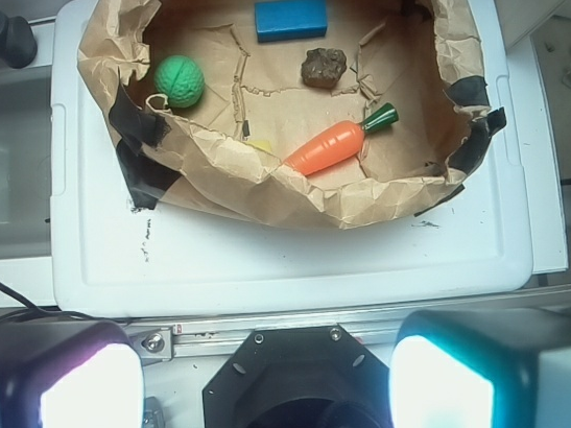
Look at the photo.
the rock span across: 4 centimeters.
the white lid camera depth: 30 centimeters.
